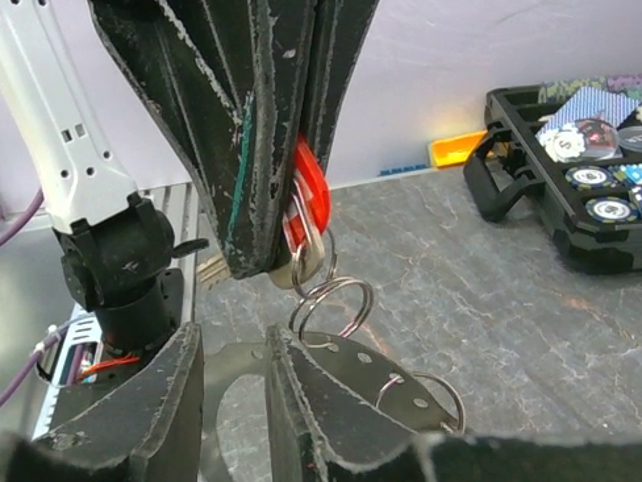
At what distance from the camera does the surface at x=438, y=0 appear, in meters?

0.699 meters

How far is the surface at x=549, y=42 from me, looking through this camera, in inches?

29.5 inches

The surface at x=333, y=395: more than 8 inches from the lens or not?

nope

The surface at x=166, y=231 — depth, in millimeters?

449 millimeters

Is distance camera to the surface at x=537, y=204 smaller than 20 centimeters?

nope

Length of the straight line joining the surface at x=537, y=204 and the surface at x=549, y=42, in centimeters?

26.2 centimeters

